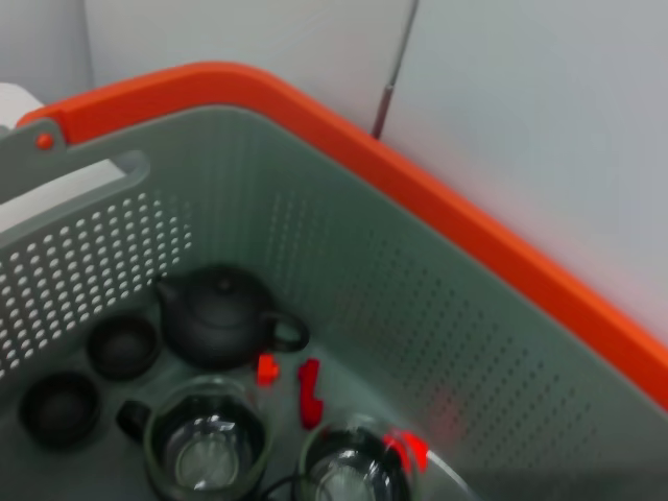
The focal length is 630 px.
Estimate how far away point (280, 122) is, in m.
0.401
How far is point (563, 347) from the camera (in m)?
0.342
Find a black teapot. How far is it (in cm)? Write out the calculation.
Location: (221, 315)
Edge pixels: (163, 331), (274, 304)
Apparent span = sqrt((274 - 163)**2 + (331 - 304)**2) = 114 px
True span ~ 8.1 cm
Depth = focal length * true span / apparent span = 630 * 8.1 / 114 = 44.8 cm
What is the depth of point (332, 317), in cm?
47.1
